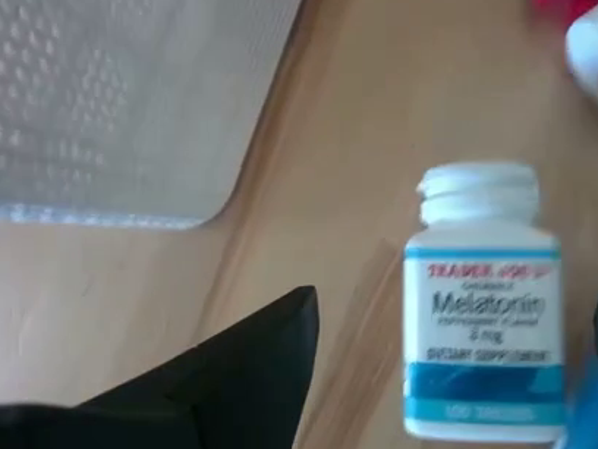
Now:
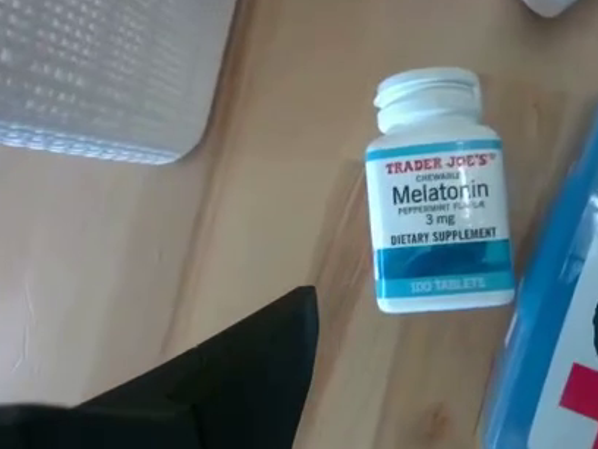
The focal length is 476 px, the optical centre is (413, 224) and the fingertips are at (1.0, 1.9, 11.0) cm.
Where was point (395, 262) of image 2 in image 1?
[430, 379]
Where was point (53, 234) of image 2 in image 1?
[58, 291]
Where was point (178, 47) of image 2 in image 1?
[212, 113]
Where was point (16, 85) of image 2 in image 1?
[25, 168]
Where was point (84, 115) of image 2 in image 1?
[99, 191]
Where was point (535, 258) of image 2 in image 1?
[591, 388]
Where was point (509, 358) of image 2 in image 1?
out of view
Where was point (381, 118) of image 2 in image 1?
[426, 208]
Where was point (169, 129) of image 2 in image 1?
[192, 198]
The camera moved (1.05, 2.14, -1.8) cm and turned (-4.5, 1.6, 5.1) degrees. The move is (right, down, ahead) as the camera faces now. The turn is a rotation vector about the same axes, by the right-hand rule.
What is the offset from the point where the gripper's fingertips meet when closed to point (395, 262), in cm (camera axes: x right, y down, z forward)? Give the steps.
Match in image 1: (430, 379)
Lens distortion: small
With the camera's turn undone = (430, 379) rotated by (4.5, -1.6, -5.1) degrees = (428, 337)
Disparity in y = 337 - 262 = 75 px
Pixels from centre = 337 - 224 = 113 px
Depth = (focal length * move down - pixels from centre * move ahead) / disparity = (476 * 2.14 - 113 * (-1.8)) / 75 = (1018.64 - (-203.4)) / 75 = 1222.04 / 75 = 16.3 cm
Right of the camera = (x - centre x) * depth / focal length = (395 - 413) * 16.3 / 476 = -0.6 cm
Down from the camera = (y - centre y) * depth / focal length = (262 - 224) * 16.3 / 476 = 1.3 cm
From the fingertips = (right, down, depth) - fingertips = (-0.6, 1.3, 16.3) - (1.0, 1.9, 11.0) = (-1.6, -0.6, 5.3) cm
Between the fingers? no
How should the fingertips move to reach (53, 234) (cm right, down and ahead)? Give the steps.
Match in image 1: (58, 291)
Lens distortion: small
With the camera's turn undone = (58, 291) rotated by (4.5, -1.6, -5.1) degrees = (47, 286)
Disparity in y = 286 - 234 = 52 px
Pixels from centre = 286 - 224 = 62 px
Depth = (focal length * move down - pixels from centre * move ahead) / disparity = (476 * 2.14 - 62 * (-1.8)) / 52 = (1018.64 - (-111.6)) / 52 = 1130.24 / 52 = 21.7 cm
Right of the camera ≈ -16.6 cm
Down from the camera ≈ 0.4 cm
From the fingertips = (right, down, depth) - fingertips = (-16.6, 0.4, 21.7) - (1.0, 1.9, 11.0) = (-17.6, -1.5, 10.7) cm
Between the fingers? no
